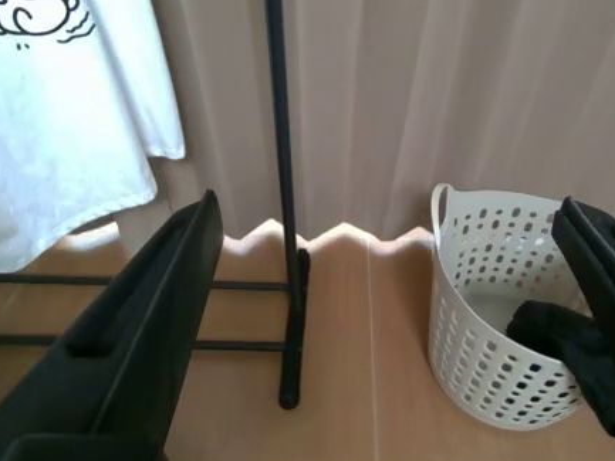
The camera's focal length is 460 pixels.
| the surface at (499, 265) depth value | 101.8 centimeters |
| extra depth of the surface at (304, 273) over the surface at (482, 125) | 19.1 centimeters |
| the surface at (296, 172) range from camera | 107.4 centimeters |
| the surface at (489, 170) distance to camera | 105.8 centimeters |
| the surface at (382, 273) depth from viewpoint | 119.2 centimeters |
